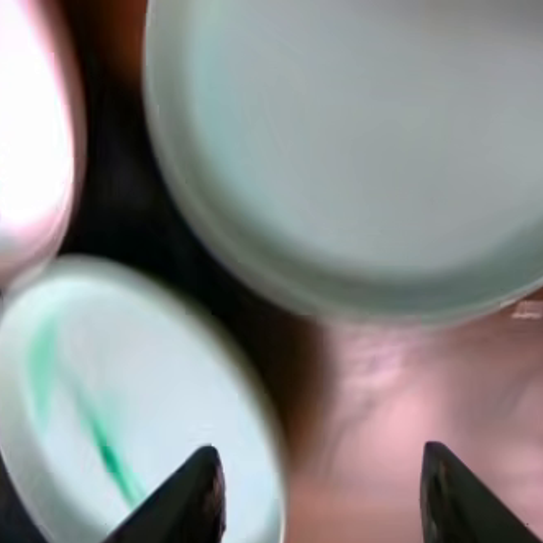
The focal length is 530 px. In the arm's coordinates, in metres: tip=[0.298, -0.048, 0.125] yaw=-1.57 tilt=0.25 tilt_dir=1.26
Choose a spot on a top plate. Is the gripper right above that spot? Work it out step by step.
Top plate: at (412, 145)
Spot straight below the gripper: (391, 270)
Gap right in the image ≈ 0.004 m
Gap up in the image ≈ 0.049 m
Image right, in the arm's axes = (cos(yaw), sin(yaw)) = (cos(-1.57), sin(-1.57)) = (0.001, -1.000)
Image up, in the arm's axes = (-sin(yaw), cos(yaw)) = (1.000, 0.001)
Move = gap right × image right + gap up × image up = 0.004 × (0.001, -1.000) + 0.049 × (1.000, 0.001) = (0.049, -0.004) m
Goal = tip + move = (0.298, -0.048) + (0.049, -0.004) = (0.347, -0.052) m
Length of the move = √(0.049² + (-0.004)²) = 0.049 m
Lined up (within 0.02 m)? 0.049 ≥ 0.02, so no
